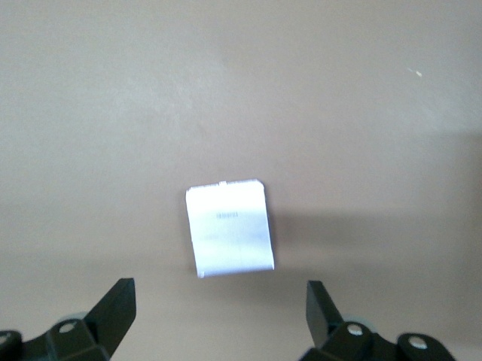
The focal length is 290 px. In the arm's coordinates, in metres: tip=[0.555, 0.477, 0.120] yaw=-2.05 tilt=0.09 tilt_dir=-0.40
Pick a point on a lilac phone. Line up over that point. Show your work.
Lilac phone: at (229, 228)
Where the gripper would land: (231, 241)
Error right in the picture: about -0.001 m
Error up in the picture: about 0.013 m
Picture right, in the arm's axes = (cos(yaw), sin(yaw)) = (cos(-2.05), sin(-2.05)) = (-0.461, -0.887)
Picture up, in the arm's axes = (-sin(yaw), cos(yaw)) = (0.887, -0.461)
Move = error right * picture right + error up * picture up = -0.001 * (-0.461, -0.887) + 0.013 * (0.887, -0.461) = (0.012, -0.005) m
Goal = tip + move = (0.555, 0.477) + (0.012, -0.005) = (0.567, 0.472) m
Distance to move = sqrt(0.012^2 + (-0.005)^2) = 0.013 m
Lined up to begin with (within 0.02 m)? 0.013 < 0.02, so yes
